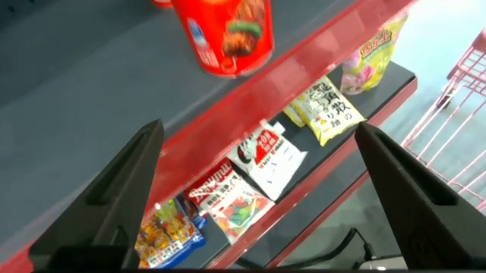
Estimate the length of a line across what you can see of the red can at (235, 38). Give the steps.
True size ≈ 6.2 cm
Endpoints: (187, 38), (272, 38)
Size in pixels = 272 − 187 = 85 px
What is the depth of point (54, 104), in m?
0.22
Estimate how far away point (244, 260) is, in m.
0.89
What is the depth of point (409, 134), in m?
1.02
